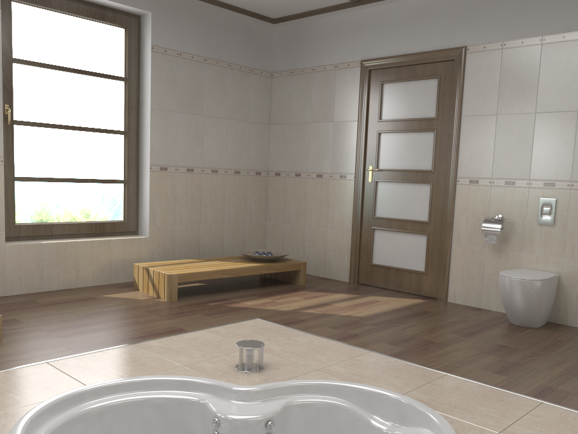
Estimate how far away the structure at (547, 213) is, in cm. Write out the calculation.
Edge pixels: (548, 198), (546, 225)
Actual span ≈ 20.4 cm
Apparent span = √((548 - 546)² + (225 - 198)²) = 27 px
Focal length ≈ 570 px
Depth = focal length · actual span / apparent span = 570 · 20.4 / 27 = 430.7 cm
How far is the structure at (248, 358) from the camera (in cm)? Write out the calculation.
Edge pixels: (250, 339), (250, 372)
Actual span ≈ 17.3 cm
Apparent span = 372 - 339 = 33 px
Depth = focal length · actual span / apparent span = 570 · 17.3 / 33 = 298.8 cm
